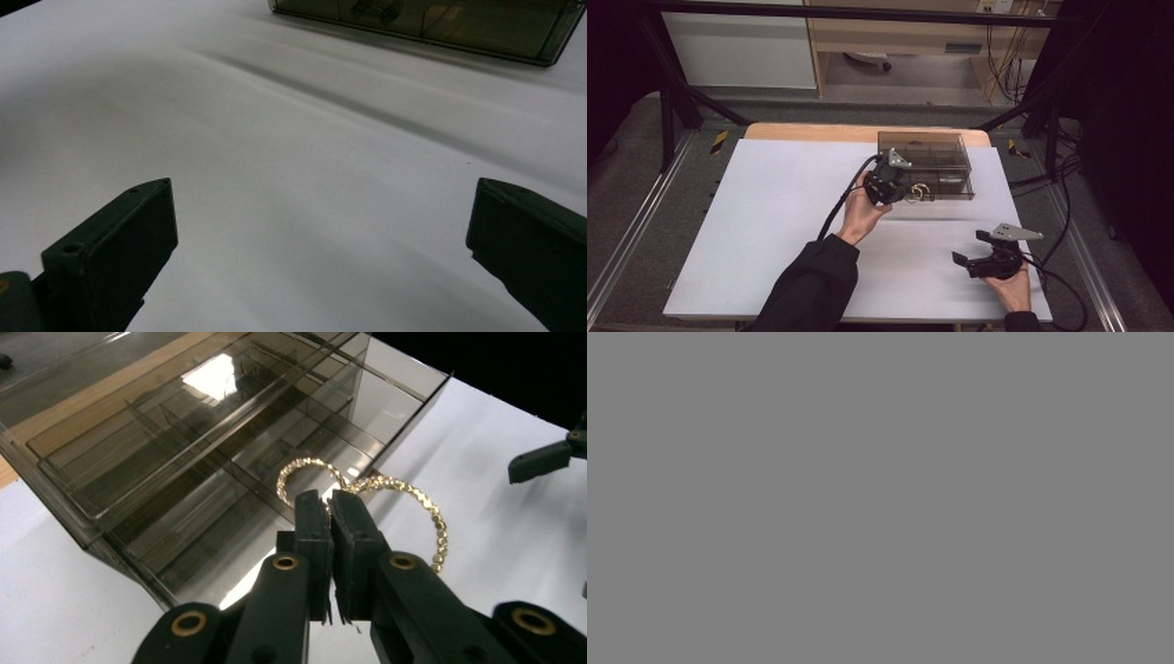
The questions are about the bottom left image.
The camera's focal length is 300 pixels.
### hey which is further back, the surface at (581, 566) or the surface at (581, 492)
[A] the surface at (581, 566)
[B] the surface at (581, 492)
B

### Need the closer of the surface at (341, 414) and the surface at (112, 638) to the camera.
[A] the surface at (112, 638)
[B] the surface at (341, 414)
A

### Please tell me the depth of the surface at (44, 534) as seen from the camera.
[A] 50 cm
[B] 12 cm
[C] 24 cm
C

### Compute the depth of the surface at (476, 592) in camera coordinates.
[A] 22 cm
[B] 14 cm
A

### At what distance from the camera does the surface at (475, 500) appear?
[A] 158 cm
[B] 27 cm
[C] 48 cm
[D] 87 cm
B

